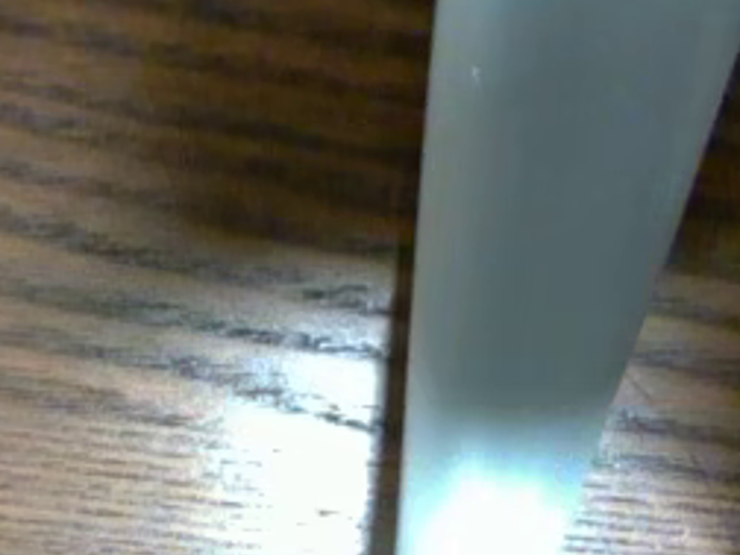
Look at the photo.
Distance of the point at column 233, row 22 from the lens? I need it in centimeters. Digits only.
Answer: 7.1
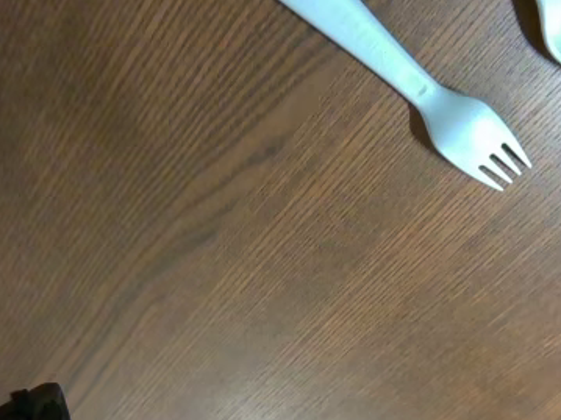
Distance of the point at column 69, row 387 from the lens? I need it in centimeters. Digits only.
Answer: 27.6
